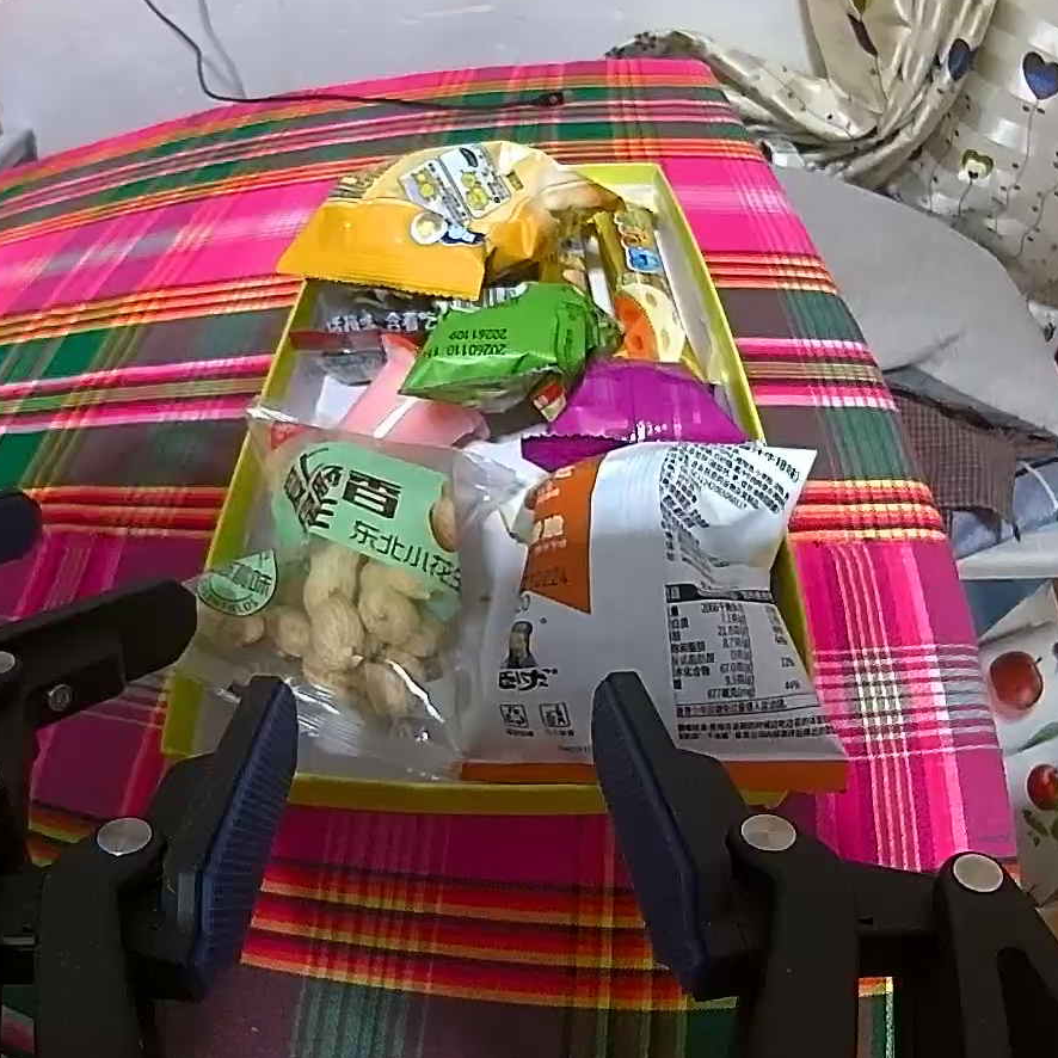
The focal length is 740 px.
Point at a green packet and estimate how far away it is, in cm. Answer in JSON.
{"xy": [526, 348], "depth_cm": 19.6}
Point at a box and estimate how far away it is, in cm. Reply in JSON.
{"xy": [194, 714], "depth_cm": 17.1}
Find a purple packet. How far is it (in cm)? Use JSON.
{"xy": [625, 403], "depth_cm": 19.5}
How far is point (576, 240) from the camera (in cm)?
28.5
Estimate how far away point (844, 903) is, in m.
0.061
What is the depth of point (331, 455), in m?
0.179
